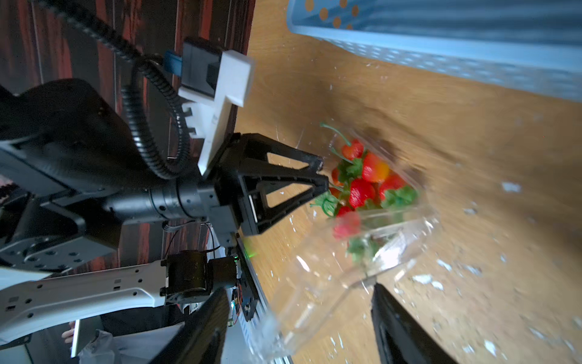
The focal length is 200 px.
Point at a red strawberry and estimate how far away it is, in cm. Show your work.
Position in the image: (362, 191)
Opposite edges: (350, 192), (374, 194)
Span in pixels = √((374 − 350)² + (194 − 192)²) = 24 px
Real span ≈ 2.0 cm
Depth = focal length × real span ÷ span in pixels = 200 × 2.0 ÷ 24 = 16.7 cm
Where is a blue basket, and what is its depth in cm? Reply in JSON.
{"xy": [528, 57], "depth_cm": 5.9}
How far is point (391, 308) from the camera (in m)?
0.08
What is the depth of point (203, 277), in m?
0.40
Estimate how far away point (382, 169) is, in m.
0.17
